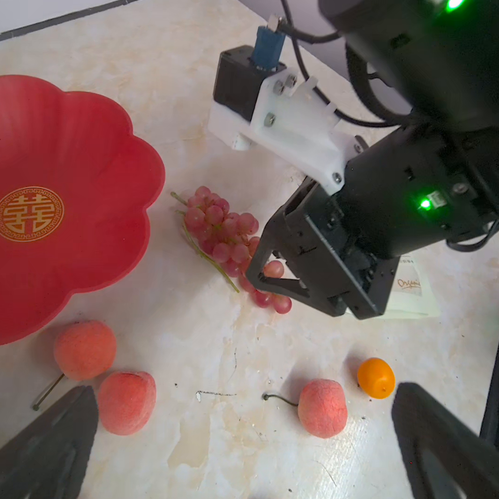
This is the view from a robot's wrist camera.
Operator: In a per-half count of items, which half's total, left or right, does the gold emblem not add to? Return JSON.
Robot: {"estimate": "right"}
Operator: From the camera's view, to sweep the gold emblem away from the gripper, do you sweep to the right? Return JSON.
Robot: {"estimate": "no"}
